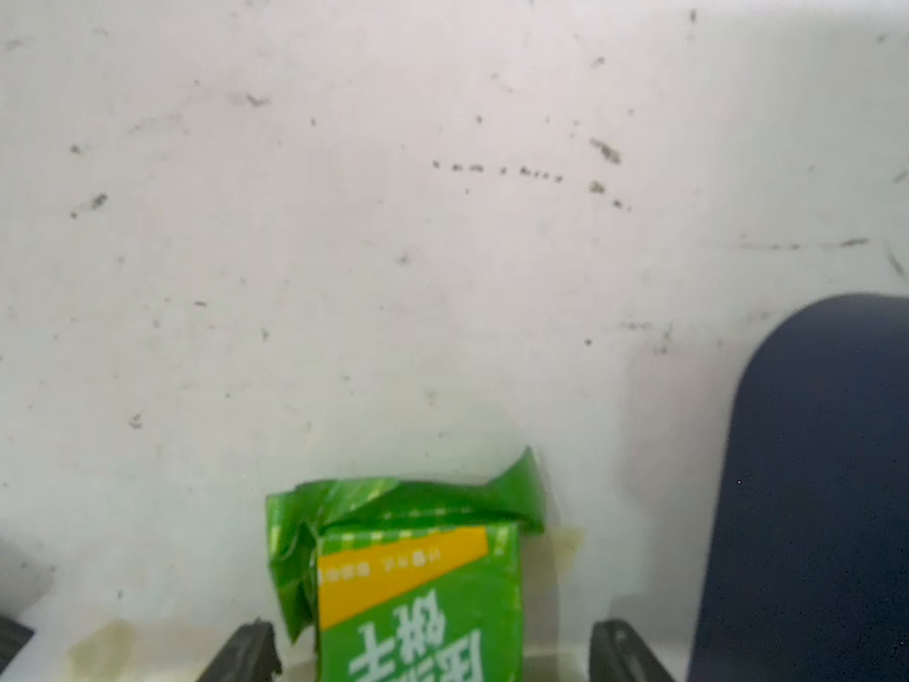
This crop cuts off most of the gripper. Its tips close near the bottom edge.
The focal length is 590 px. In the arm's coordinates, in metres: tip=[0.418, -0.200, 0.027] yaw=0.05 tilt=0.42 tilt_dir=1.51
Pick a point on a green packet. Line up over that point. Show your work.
Green packet: pixel (394, 559)
Where the gripper would land: (431, 656)
Offset right in the image ≈ -0.006 m
Offset up in the image ≈ 0.017 m
Image right, in the arm's axes = (cos(yaw), sin(yaw)) = (cos(0.05), sin(0.05)) = (0.999, 0.050)
Image up, in the arm's axes = (-sin(yaw), cos(yaw)) = (-0.050, 0.999)
Move = offset right · image right + offset up · image up = -0.006 · (0.999, 0.050) + 0.017 · (-0.050, 0.999) = (-0.007, 0.017) m
New position = tip + move = (0.418, -0.200) + (-0.007, 0.017) = (0.411, -0.183) m
Length of the move = √((-0.007)² + 0.017²) = 0.018 m
Lined up before moving (within 0.02 m)? 0.018 < 0.02, so yes
